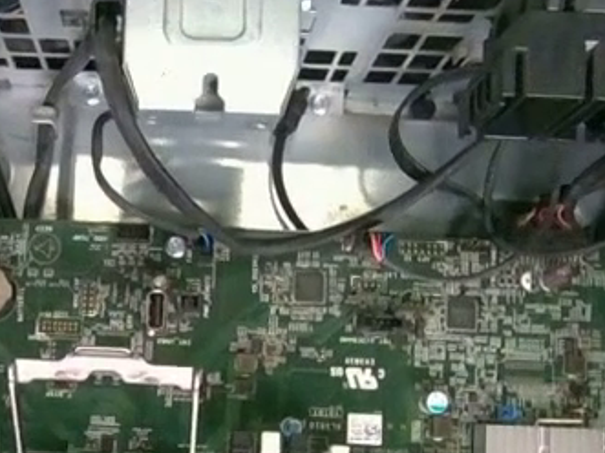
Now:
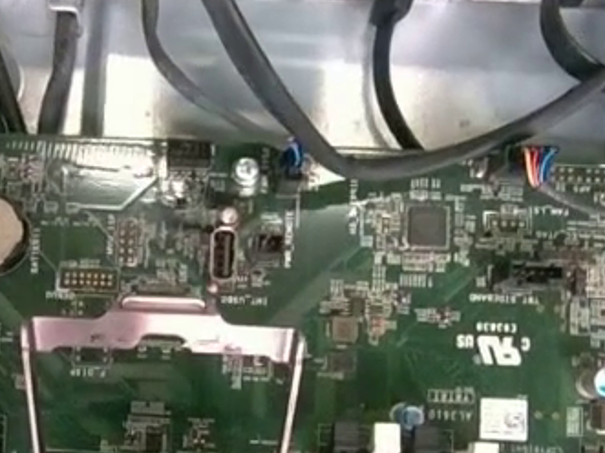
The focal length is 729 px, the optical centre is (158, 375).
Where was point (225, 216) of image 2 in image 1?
[158, 282]
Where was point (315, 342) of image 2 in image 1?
[225, 372]
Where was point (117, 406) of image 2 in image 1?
[80, 419]
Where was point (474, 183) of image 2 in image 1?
[344, 255]
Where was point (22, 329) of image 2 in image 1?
[9, 366]
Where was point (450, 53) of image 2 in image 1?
[333, 152]
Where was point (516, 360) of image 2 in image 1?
[374, 385]
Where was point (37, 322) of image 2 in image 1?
[18, 363]
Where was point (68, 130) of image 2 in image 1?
[47, 211]
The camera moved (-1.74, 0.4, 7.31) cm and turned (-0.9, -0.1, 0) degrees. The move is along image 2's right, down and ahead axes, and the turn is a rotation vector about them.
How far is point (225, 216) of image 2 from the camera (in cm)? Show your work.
In image 1: (158, 282)
Lens distortion: small
Without the rotation = (158, 282) rotated by (0.9, 0.1, 0) degrees = (159, 270)
Shift in x = 159 − 225 = -66 px
Pixels from centre = 159 − 158 = 1 px
Depth = (focal length × move right − pixels from centre × move ahead) / shift = (729 × (-1.74) − 1 × 7.31) / (-66) = (-1268.46 − 7.31) / (-66) = -1275.77 / (-66) = 19.3 cm
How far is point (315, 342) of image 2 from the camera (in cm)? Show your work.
In image 1: (225, 372)
Lens distortion: small
Without the rotation = (225, 372) rotated by (0.9, 0.1, 0) degrees = (226, 361)
Shift in x = 226 − 315 = -89 px
Pixels from centre = 226 − 158 = 68 px
Depth = (focal length × move right − pixels from centre × move ahead) / shift = (729 × (-1.74) − 68 × 7.31) / (-89) = (-1268.46 − 497.08) / (-89) = -1765.54 / (-89) = 19.8 cm
